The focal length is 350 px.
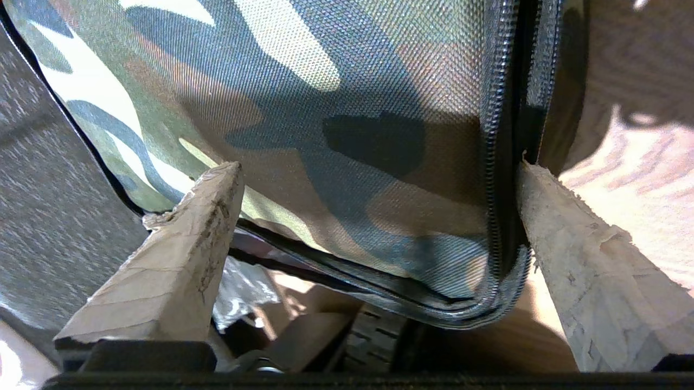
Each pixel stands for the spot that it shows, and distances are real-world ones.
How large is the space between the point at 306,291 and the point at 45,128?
0.473 meters

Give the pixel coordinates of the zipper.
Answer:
(501, 162)

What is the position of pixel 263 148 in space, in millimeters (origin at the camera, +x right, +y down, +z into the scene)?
(-38, -21, 155)

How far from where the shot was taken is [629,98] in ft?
0.734

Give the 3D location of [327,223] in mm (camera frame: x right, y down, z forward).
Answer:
(-10, 13, 168)

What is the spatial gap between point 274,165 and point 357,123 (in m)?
0.056

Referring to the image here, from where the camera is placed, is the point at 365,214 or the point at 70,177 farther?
the point at 70,177

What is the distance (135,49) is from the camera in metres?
0.164

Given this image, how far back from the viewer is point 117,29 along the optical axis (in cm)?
16.3

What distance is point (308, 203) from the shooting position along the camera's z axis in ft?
0.542

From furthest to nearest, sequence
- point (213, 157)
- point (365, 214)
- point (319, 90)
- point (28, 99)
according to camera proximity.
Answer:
point (28, 99) → point (213, 157) → point (365, 214) → point (319, 90)

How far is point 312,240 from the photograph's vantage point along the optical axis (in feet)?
0.618

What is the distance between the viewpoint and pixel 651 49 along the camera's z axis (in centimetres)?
20.5

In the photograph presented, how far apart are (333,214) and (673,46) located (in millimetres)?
220

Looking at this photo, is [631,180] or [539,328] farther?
[539,328]

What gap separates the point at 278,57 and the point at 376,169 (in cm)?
5.1

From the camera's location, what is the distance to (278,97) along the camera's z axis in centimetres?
13.0

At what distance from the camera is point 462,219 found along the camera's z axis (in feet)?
0.398
